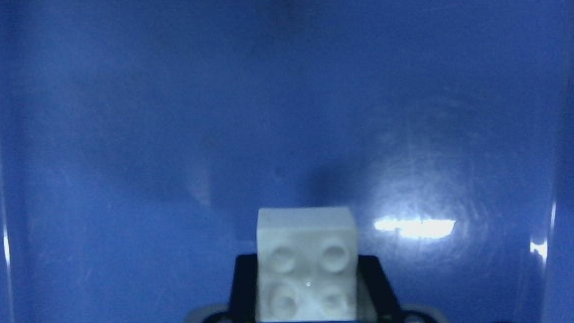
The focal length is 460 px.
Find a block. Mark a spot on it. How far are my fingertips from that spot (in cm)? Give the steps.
Where the fingertips would meet: at (311, 279), depth ≈ 16.0 cm
Block: at (307, 245), depth ≈ 14.1 cm
Forward = object depth - fingertip depth = 14.1 - 16.0 = -1.9 cm
Right of the fingertips ≈ -0.3 cm
Down from the fingertips ≈ -1.7 cm
Distance = √(forward² + right² + down²) = √((-1.9)² + (-0.3)² + (-1.7)²) = 2.6 cm
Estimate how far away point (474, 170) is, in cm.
18.4
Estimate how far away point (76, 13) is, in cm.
17.7
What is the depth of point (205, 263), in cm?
19.0
